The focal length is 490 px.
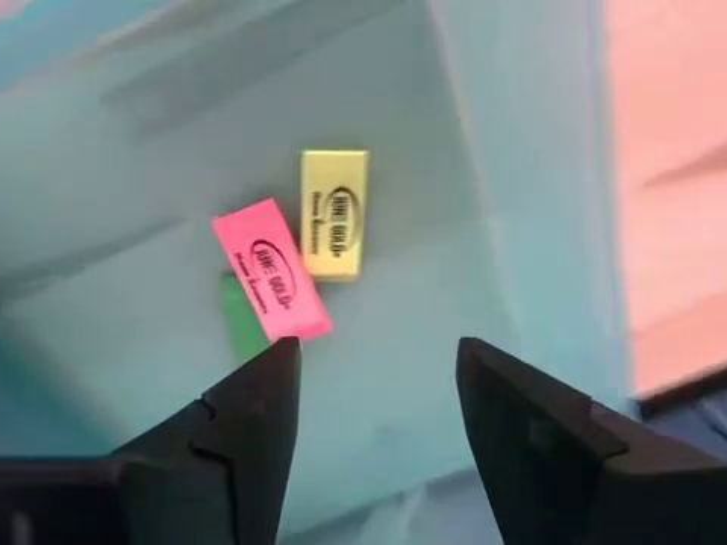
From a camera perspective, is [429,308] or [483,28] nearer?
[483,28]

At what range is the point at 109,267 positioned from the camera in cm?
16.5

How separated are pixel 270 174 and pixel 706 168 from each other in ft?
0.53

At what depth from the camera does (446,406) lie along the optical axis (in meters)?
0.23

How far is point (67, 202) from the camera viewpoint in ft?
0.49

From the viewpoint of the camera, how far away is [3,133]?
0.14 metres

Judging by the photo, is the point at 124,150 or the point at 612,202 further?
the point at 612,202

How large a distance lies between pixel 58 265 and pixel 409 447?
0.579 feet

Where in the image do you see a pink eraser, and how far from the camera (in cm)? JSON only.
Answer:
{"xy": [271, 271], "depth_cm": 16.4}

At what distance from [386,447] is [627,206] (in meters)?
0.15

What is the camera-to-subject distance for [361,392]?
217 millimetres

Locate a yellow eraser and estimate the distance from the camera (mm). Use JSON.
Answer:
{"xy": [333, 212], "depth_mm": 161}

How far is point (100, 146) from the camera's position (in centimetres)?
14.4

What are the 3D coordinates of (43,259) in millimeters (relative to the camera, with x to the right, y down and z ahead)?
(-108, -4, 159)

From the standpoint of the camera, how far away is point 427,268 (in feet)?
0.62

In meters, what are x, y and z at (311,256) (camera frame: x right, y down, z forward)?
(-0.018, -0.005, 0.166)

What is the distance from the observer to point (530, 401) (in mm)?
76

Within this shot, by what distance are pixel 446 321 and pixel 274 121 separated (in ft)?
0.34

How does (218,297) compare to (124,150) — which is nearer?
(124,150)
